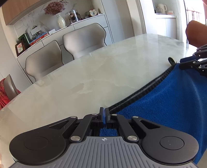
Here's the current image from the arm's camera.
**Question:** how far away is the point at (x=159, y=71) from the worktop at (x=103, y=72)
(Unit: centimeters)
**Answer:** 16.8

**Question:** i need the depth for the worktop at (x=103, y=72)
(Unit: centimeters)
**Answer:** 30.1

**Question:** Please report how much more distance separates the camera from the point at (x=25, y=92) than from the point at (x=98, y=77). (Unit: centimeters)
**Answer:** 10.0

